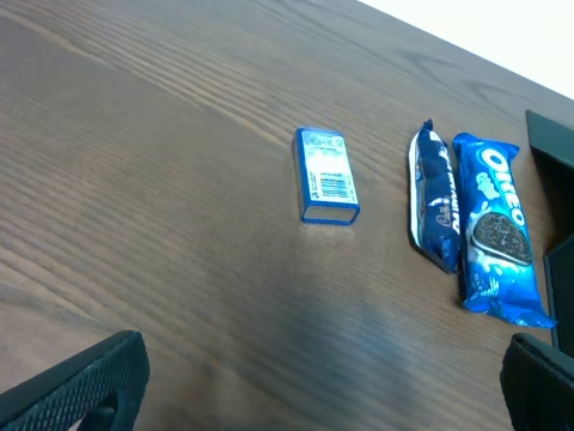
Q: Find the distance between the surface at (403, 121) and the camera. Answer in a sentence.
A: It's roughly 14.9 in from the lens.
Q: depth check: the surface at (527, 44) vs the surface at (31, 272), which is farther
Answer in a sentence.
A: The surface at (527, 44) is the more distant one.
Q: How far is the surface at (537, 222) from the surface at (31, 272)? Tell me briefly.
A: About 14.9 in apart.
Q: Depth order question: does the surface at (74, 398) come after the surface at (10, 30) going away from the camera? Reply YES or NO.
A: NO
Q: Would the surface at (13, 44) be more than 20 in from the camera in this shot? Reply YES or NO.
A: NO
